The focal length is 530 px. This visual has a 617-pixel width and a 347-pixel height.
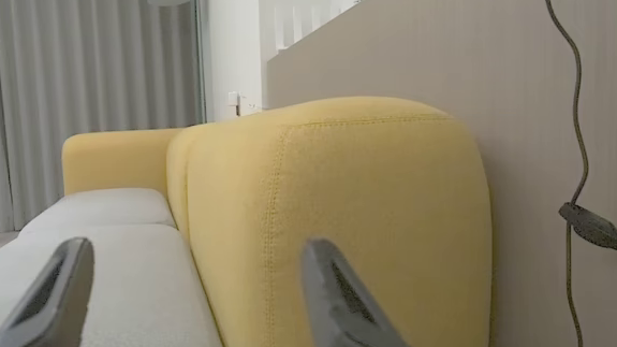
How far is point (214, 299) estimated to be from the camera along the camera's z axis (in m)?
0.973

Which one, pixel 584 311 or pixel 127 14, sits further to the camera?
pixel 127 14

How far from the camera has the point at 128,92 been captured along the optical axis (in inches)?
143.28

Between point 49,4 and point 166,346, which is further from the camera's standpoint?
point 49,4

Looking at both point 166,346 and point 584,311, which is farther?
point 166,346

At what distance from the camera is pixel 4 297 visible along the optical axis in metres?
0.844

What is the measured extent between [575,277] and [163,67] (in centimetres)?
346.9

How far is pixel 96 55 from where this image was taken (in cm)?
356.1

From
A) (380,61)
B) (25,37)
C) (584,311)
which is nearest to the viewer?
(584,311)

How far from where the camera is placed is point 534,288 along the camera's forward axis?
2.197 feet

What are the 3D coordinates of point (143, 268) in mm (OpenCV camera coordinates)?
(-356, 206, 1105)

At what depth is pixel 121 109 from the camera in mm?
3630

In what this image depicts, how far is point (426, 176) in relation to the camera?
67.0 cm

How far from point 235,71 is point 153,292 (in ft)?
5.499

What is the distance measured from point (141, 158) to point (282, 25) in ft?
4.129

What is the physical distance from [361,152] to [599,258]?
258 mm

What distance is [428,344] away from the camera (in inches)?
26.94

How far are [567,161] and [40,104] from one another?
3.571 meters

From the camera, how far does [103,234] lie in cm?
145.7

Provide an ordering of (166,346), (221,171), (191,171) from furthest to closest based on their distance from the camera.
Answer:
(191,171)
(221,171)
(166,346)

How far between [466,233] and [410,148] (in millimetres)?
124

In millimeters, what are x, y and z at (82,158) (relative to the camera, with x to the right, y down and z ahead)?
(-1246, -92, 2781)

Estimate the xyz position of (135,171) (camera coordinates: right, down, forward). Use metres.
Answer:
(-0.944, -0.018, 2.818)
